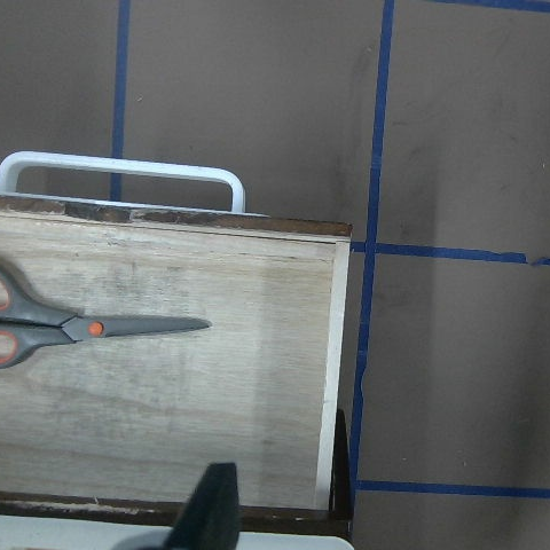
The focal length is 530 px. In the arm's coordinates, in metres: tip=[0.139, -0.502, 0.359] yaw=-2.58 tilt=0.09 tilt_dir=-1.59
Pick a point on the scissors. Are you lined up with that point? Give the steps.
Scissors: at (24, 325)
Going straight down, the gripper lands at: (353, 327)
Error right in the image ~ -0.241 m
Error up in the image ~ 0.022 m
Image right, in the arm's axes = (cos(yaw), sin(yaw)) = (cos(-2.58), sin(-2.58)) = (-0.846, -0.533)
Image up, in the arm's axes = (-sin(yaw), cos(yaw)) = (0.533, -0.846)
Move = error right * image right + error up * image up = -0.241 * (-0.846, -0.533) + 0.022 * (0.533, -0.846) = (0.216, 0.110) m
Target = tip + move = (0.139, -0.502) + (0.216, 0.110) = (0.355, -0.392) m
Distance to move = sqrt(0.216**2 + 0.110**2) = 0.242 m
Lined up (within 0.02 m)? 0.242 >= 0.02, so no
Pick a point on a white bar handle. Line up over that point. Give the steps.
White bar handle: at (14, 163)
Going straight down, the gripper lands at: (353, 327)
Error right in the image ~ -0.232 m
Error up in the image ~ 0.135 m
Image right, in the arm's axes = (cos(yaw), sin(yaw)) = (cos(-2.58), sin(-2.58)) = (-0.846, -0.533)
Image up, in the arm's axes = (-sin(yaw), cos(yaw)) = (0.533, -0.846)
Move = error right * image right + error up * image up = -0.232 * (-0.846, -0.533) + 0.135 * (0.533, -0.846) = (0.268, 0.009) m
Target = tip + move = (0.139, -0.502) + (0.268, 0.009) = (0.407, -0.493) m
Distance to move = sqrt(0.268**2 + 0.009**2) = 0.268 m
Lined up before the move (within 0.02 m)? 0.268 >= 0.02, so no
